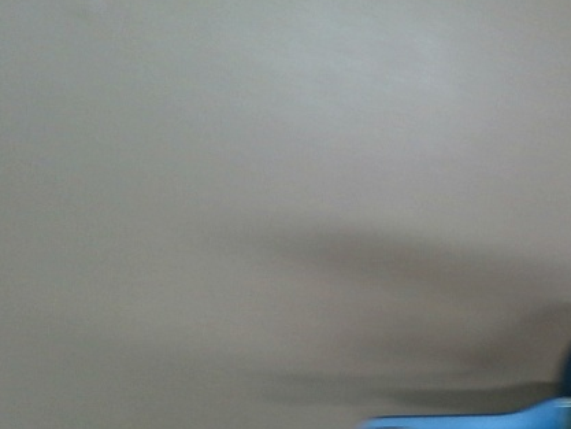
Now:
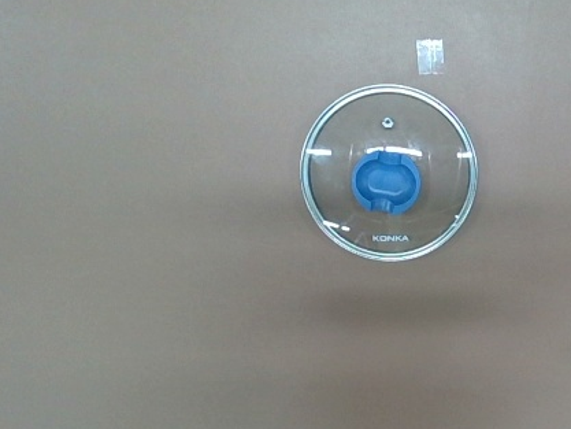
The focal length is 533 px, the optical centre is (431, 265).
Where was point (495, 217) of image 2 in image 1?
[166, 213]
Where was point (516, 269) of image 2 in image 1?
[191, 279]
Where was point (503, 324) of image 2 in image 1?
[174, 342]
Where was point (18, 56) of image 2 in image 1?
out of view
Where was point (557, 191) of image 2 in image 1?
[242, 194]
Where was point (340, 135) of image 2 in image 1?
out of view
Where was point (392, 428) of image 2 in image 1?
out of view
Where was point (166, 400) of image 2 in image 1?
out of view
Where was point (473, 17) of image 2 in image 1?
out of view
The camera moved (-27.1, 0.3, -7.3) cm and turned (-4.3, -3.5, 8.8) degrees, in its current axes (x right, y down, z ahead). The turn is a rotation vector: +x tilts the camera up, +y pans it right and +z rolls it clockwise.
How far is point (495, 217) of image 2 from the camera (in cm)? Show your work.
In image 1: (166, 213)
Lens distortion: small
With the camera's turn undone = (166, 213) rotated by (4.3, 3.5, -8.8) degrees = (196, 212)
Disparity in x = 196 − 495 = -299 px
Pixels from centre = 196 − 431 = -235 px
Depth = (focal length × move right − pixels from centre × move ahead) ÷ disparity = (533 × (-27.1) − (-235) × (-7.3)) ÷ (-299) = (-14444.3 − 1715.5) ÷ (-299) = -16159.8 ÷ (-299) = 54.0 cm
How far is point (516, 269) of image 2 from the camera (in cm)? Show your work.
In image 1: (191, 279)
Lens distortion: small
With the camera's turn undone = (191, 279) rotated by (4.3, 3.5, -8.8) degrees = (231, 272)
Disparity in x = 231 − 516 = -285 px
Pixels from centre = 231 − 431 = -200 px
Depth = (focal length × move right − pixels from centre × move ahead) ÷ disparity = (533 × (-27.1) − (-200) × (-7.3)) ÷ (-285) = (-14444.3 − 1460) ÷ (-285) = -15904.3 ÷ (-285) = 55.8 cm
